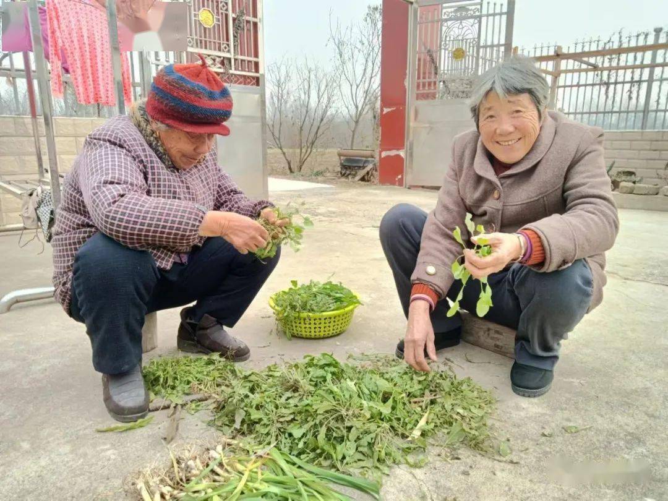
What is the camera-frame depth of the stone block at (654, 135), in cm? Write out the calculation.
Edge pixels: (642, 135), (666, 135)
Physical size across the view ~ 39.0 cm
Apparent size = 666 - 642 = 24 px
Focal length ~ 510 px
Depth = focal length * physical size / apparent size = 510 * 39.0 / 24 = 828.8 cm
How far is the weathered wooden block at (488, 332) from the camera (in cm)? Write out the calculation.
Edge pixels: (462, 325), (514, 345)
Physical size across the view ~ 24.8 cm
Apparent size = sqrt((514 - 462)**2 + (345 - 325)**2) = 56 px
Depth = focal length * physical size / apparent size = 510 * 24.8 / 56 = 225.9 cm
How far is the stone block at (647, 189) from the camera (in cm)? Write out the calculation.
Edge pixels: (633, 189), (659, 190)
Physical size across the view ~ 35.8 cm
Apparent size = sqrt((659 - 633)**2 + (190 - 189)**2) = 26 px
Depth = focal length * physical size / apparent size = 510 * 35.8 / 26 = 702.2 cm
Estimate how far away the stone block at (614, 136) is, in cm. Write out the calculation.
Edge pixels: (603, 131), (625, 132)
Physical size across the view ~ 37.2 cm
Apparent size = sqrt((625 - 603)**2 + (132 - 131)**2) = 22 px
Depth = focal length * physical size / apparent size = 510 * 37.2 / 22 = 862.4 cm
